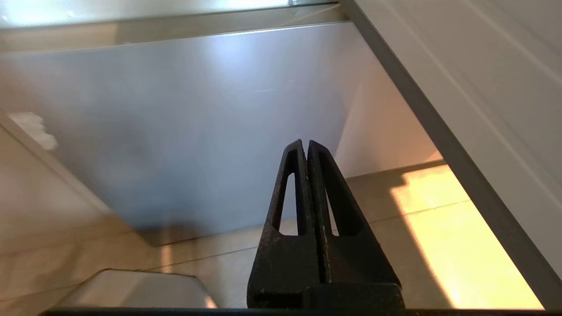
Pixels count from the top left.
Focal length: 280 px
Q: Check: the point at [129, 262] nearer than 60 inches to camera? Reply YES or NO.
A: YES
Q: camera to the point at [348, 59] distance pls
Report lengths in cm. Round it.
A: Its depth is about 52 centimeters.
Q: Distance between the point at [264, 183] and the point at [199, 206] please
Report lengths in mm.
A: The distance is about 202 millimeters.
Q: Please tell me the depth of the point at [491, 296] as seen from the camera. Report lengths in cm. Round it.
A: I'd estimate 96 centimeters.
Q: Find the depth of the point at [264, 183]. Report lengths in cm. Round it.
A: Looks like 80 centimeters.
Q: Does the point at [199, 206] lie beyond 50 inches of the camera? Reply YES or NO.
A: NO
